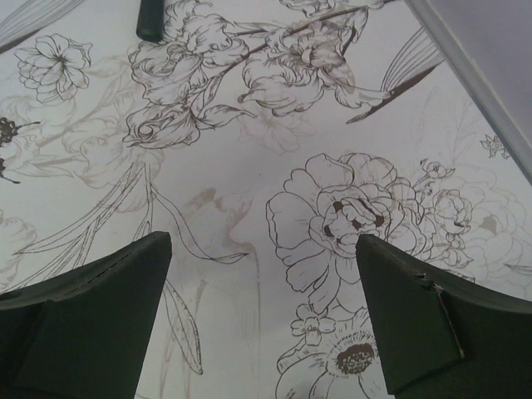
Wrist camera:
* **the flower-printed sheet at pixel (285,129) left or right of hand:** Right
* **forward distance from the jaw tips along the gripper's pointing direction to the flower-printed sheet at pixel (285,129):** 4.3 inches
